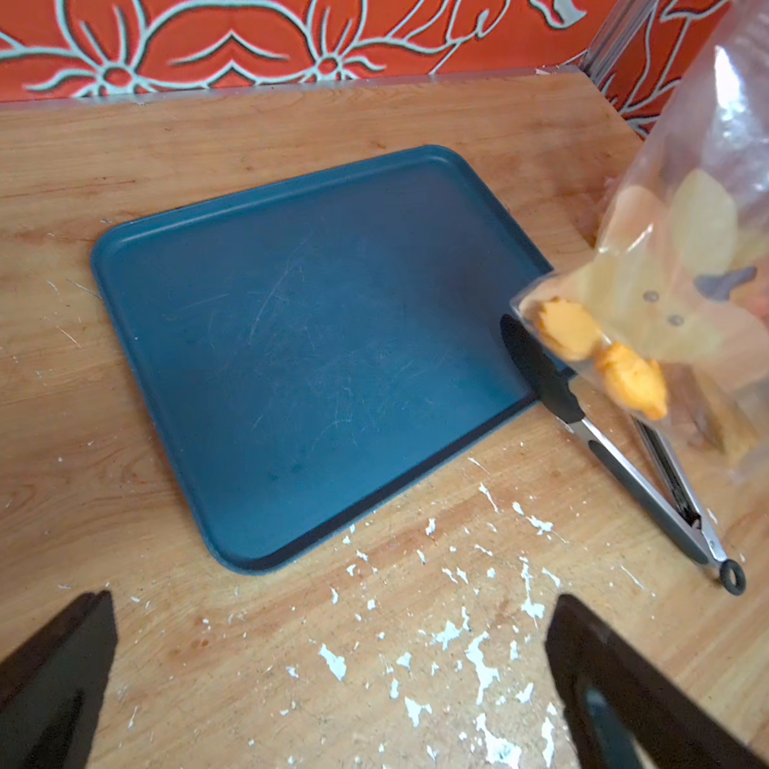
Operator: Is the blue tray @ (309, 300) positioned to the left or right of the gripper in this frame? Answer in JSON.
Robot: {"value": "left"}
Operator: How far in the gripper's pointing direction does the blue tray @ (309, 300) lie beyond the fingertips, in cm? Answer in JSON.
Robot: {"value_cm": 27.9}
